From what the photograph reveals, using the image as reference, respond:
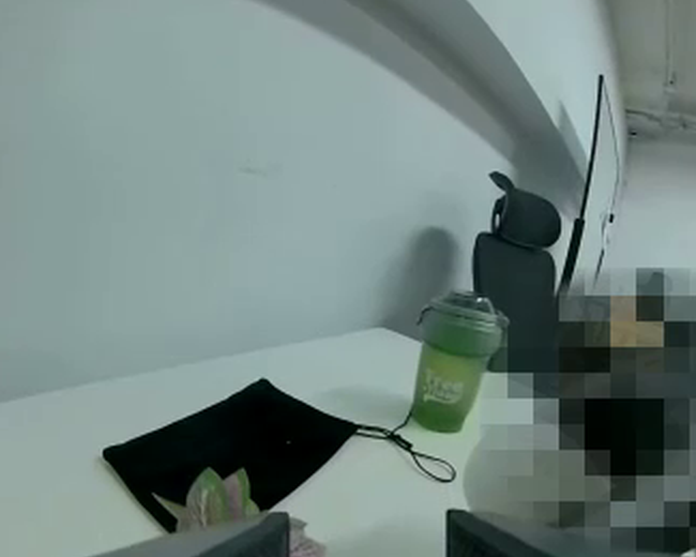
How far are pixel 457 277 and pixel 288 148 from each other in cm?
75.6

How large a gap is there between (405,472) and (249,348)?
0.415 metres

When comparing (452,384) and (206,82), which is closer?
(452,384)

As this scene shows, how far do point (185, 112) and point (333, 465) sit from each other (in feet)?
1.706

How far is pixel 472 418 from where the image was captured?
0.367 m

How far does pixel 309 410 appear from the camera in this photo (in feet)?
1.103

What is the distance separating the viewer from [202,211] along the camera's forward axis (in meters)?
0.502

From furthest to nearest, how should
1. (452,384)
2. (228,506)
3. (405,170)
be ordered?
(405,170) → (452,384) → (228,506)

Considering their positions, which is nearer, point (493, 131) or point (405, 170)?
point (405, 170)

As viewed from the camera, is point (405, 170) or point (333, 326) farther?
point (405, 170)

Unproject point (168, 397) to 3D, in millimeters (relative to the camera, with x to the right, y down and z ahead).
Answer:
(-224, 136, 351)

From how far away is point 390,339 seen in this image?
0.661 meters

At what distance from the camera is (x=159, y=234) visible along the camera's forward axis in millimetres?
460

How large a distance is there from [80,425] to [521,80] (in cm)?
125.9

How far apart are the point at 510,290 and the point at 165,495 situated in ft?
2.571

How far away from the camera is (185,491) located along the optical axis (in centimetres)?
20.3

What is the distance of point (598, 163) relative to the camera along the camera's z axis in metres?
1.144

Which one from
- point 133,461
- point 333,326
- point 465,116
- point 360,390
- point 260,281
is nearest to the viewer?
point 133,461

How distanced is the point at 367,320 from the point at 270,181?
414 mm

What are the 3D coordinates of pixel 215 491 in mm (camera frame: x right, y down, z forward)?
(-61, 91, 117)

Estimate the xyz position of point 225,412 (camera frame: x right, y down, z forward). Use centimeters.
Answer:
(-13.5, 14.0, 31.8)

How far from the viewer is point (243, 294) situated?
571mm

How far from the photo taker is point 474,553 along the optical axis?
59 mm
